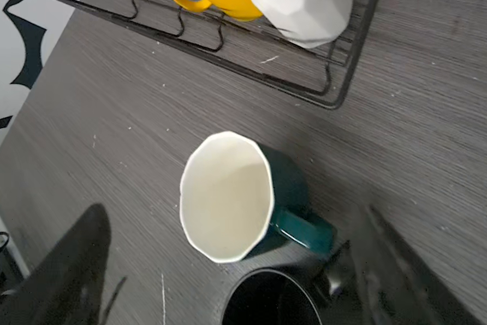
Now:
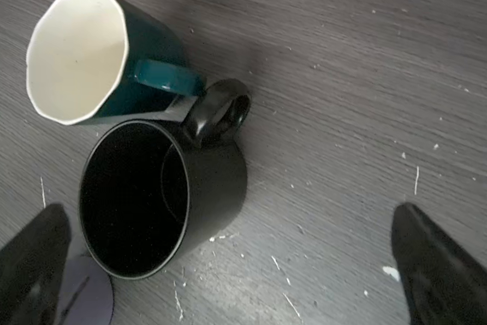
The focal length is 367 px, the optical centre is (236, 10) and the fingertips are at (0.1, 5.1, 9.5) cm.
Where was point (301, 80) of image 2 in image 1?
[428, 240]
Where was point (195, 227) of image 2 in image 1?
out of view
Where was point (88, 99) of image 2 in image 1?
[236, 243]
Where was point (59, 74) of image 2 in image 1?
[210, 209]
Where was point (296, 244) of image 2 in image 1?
out of view
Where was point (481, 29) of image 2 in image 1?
out of view
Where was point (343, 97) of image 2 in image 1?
[476, 271]
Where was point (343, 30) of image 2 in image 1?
[475, 196]
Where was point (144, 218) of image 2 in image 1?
out of view
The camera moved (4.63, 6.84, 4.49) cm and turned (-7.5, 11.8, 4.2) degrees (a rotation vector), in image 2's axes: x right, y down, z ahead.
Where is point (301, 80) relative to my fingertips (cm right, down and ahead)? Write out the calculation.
Same point in image 1: (428, 240)
Lens distortion: small, but non-square pixels can throw off triangulation
Depth by eye ≈ 29.4 cm
Right of the camera ≈ 5.2 cm
Down from the camera ≈ 5.2 cm
Offset = (right, down, depth) − fingertips = (5.2, 5.2, 29.4) − (0.1, 5.1, 9.5) = (5.1, 0.1, 19.9) cm
Between the fingers? no
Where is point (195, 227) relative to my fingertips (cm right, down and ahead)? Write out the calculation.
Same point in image 1: out of view, so can't triangulate
Depth by eye ≈ 21.5 cm
Right of the camera ≈ -2.4 cm
Down from the camera ≈ 11.8 cm
Offset = (right, down, depth) − fingertips = (-2.4, 11.8, 21.5) − (0.1, 5.1, 9.5) = (-2.5, 6.7, 12.0) cm
Between the fingers? no
